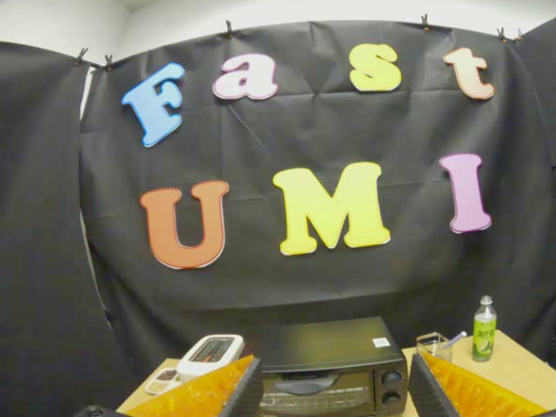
Guess how far the green bottle @ (x=483, y=329) is from the lens. Answer: Around 56.0 cm.
Find the distance between the point at (x=357, y=294) and the camera. Answer: Around 89.6 cm.
Need to know if the black toaster oven @ (x=331, y=378) is further from the camera than the point at (x=428, y=178). Write 1 for yes and 0 for no. Answer: 0
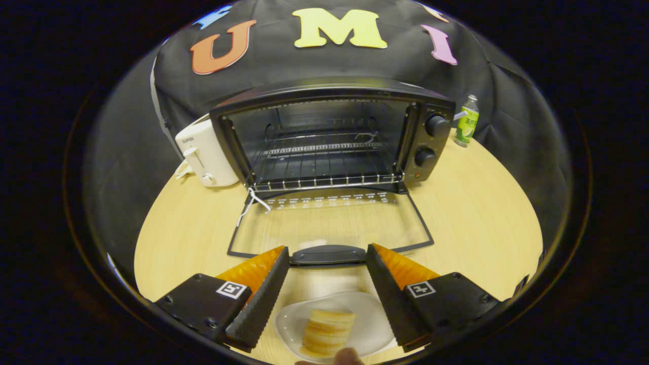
Guess how far the point at (x=424, y=181) is from the lens. Answer: Around 28.9 cm.
Find the distance between the point at (x=342, y=123) and the camera. Answer: Around 38.6 cm.
Need to know if the point at (x=219, y=271) is further from the camera than the toaster oven @ (x=329, y=137). Write 1 for yes and 0 for no. Answer: 0
